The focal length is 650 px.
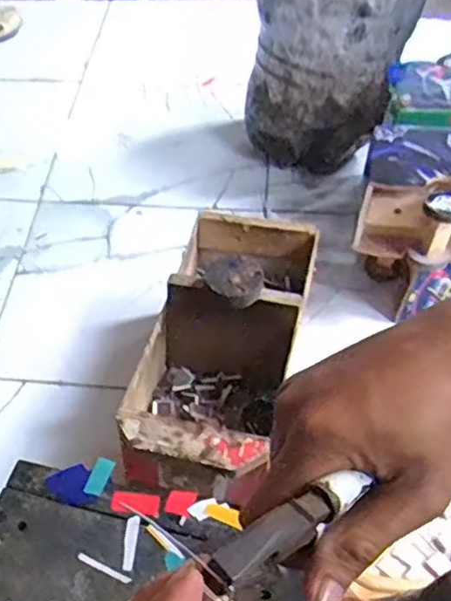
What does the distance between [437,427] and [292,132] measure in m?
0.967

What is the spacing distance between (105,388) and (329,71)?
58.6cm

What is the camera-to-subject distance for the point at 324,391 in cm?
27.0

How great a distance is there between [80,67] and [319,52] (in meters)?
0.596

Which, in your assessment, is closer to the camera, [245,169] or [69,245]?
[69,245]

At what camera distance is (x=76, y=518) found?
530 millimetres

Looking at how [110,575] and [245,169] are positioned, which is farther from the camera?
[245,169]

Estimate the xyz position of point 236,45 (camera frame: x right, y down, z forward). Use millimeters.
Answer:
(11, -528, 1527)

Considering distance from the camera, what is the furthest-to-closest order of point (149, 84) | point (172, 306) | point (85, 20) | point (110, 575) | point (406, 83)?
point (85, 20) > point (149, 84) > point (406, 83) > point (172, 306) > point (110, 575)

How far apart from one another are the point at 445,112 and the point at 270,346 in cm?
44.2

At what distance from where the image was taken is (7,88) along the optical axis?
1388mm

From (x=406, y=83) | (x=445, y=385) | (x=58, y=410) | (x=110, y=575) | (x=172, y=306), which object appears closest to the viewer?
(x=445, y=385)

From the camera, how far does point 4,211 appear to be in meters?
1.130

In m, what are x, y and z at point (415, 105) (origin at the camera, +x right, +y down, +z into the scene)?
(0.252, -0.255, 1.000)

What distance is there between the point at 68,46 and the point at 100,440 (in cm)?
100.6

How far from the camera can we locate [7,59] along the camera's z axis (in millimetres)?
1453

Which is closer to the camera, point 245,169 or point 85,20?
point 245,169

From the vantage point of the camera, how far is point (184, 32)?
158.0cm

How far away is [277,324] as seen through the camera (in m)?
0.747

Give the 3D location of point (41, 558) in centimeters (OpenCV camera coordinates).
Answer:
(-15.3, 21.6, 49.9)

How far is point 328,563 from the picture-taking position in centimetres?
25.0

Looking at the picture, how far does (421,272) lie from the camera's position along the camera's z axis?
0.945m

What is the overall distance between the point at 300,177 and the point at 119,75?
1.609 ft
